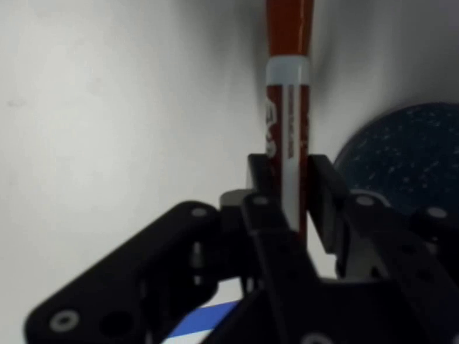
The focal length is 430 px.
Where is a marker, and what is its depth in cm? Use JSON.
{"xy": [289, 3], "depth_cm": 16.5}
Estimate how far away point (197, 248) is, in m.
0.114
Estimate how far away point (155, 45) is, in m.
0.178
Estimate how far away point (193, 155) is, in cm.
20.9
